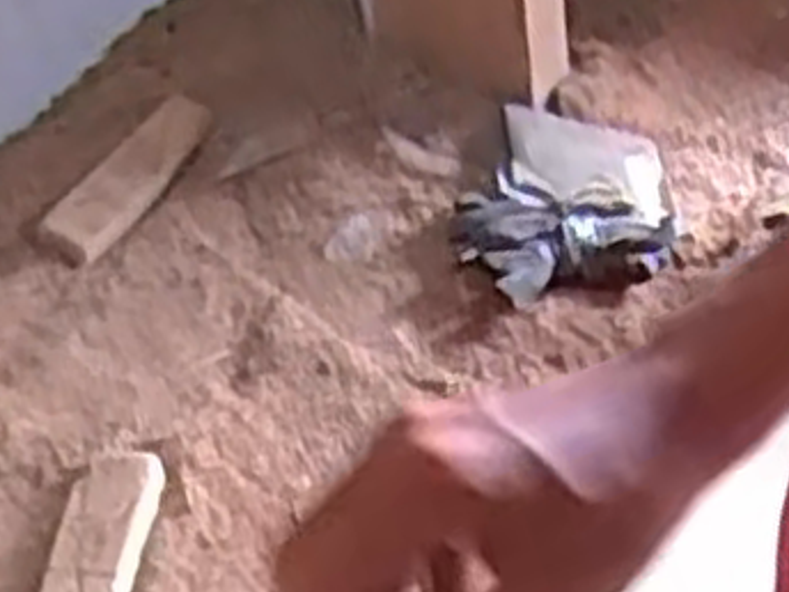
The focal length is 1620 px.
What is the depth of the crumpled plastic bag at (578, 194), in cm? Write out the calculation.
Opposite edges: (451, 222), (677, 222)
Actual size ≈ 13.0 cm
Size in pixels = 677 - 451 = 226 px
Distance from the camera = focal length * actual size / size in pixels = 1620 * 13.0 / 226 = 93.2 cm
